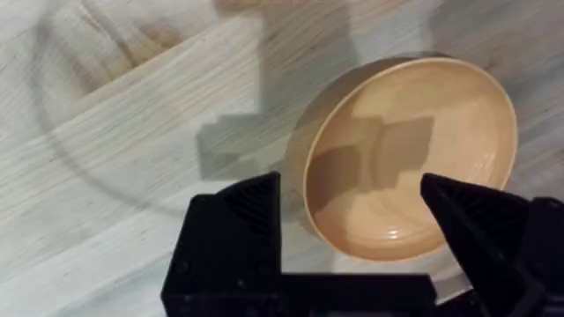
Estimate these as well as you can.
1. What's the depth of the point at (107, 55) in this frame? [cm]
Somewhere near 20.8 centimetres.
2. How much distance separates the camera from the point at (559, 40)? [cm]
Roughly 25.5 centimetres from the viewpoint.
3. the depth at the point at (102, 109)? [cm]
It's 22.0 centimetres away.
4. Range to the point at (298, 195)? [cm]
I'd estimate 27.2 centimetres.
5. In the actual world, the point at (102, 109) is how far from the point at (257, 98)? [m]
Approximately 0.107 metres.
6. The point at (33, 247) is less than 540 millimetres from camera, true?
yes
